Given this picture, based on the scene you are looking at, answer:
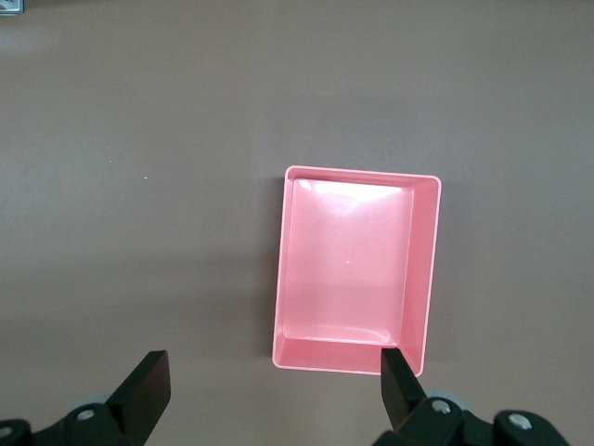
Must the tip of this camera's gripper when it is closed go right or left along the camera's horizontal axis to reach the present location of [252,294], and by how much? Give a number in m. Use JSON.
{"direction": "left", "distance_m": 0.075}

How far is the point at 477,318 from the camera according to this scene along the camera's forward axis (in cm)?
66.1

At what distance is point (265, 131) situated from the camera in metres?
0.643

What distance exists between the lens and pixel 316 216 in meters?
0.652

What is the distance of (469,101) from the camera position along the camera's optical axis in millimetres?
634

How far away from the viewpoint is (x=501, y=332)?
26.06 inches

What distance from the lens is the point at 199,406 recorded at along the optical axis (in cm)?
68.0

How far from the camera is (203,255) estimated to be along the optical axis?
66.0 cm

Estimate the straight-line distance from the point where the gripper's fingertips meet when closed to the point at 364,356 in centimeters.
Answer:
50.6

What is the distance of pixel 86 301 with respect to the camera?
66.9cm

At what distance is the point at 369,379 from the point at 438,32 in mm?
640

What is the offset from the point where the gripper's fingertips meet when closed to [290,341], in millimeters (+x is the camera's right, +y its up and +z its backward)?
(-4, -155, -496)

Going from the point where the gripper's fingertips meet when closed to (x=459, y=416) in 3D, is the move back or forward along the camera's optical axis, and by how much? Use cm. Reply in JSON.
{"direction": "back", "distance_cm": 6.4}

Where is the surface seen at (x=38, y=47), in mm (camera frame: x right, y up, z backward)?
(-468, 317, -639)

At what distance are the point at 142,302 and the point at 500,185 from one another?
0.691 m

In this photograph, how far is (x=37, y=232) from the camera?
66.1 cm

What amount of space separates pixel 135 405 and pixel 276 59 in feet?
2.049

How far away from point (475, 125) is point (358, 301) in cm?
37.9

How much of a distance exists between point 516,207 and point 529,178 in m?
0.056

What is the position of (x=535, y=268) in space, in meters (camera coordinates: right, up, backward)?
(0.433, -0.082, -0.653)

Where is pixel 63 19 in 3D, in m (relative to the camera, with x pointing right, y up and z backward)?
(-0.420, 0.365, -0.635)

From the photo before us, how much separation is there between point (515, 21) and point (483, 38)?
0.062 m
